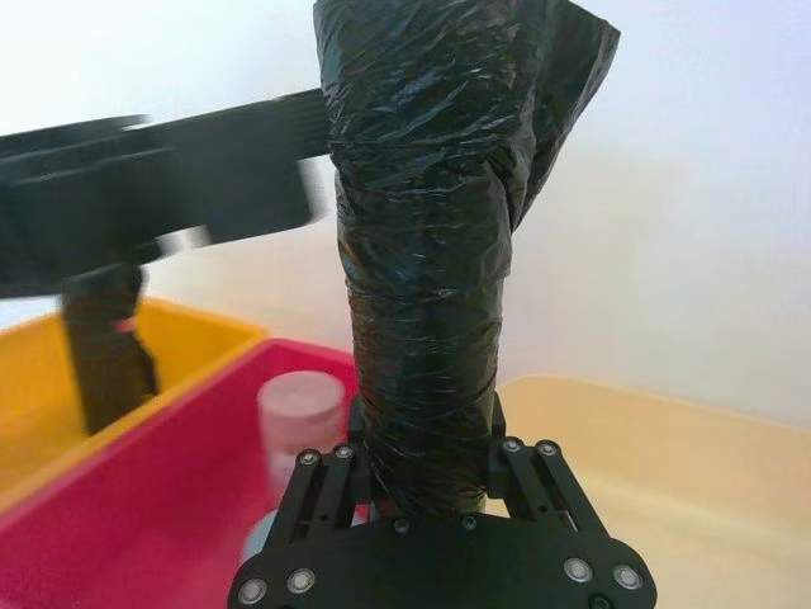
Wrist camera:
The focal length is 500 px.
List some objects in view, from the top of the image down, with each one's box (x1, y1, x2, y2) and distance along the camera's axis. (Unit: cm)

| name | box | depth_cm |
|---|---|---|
| yellow plastic bin | [0, 298, 267, 513] | 36.9 |
| red plastic bin | [0, 340, 356, 609] | 30.1 |
| clear plastic bottle | [259, 370, 345, 505] | 28.6 |
| beige plastic bin | [499, 377, 811, 609] | 33.7 |
| light blue object | [242, 510, 364, 562] | 20.4 |

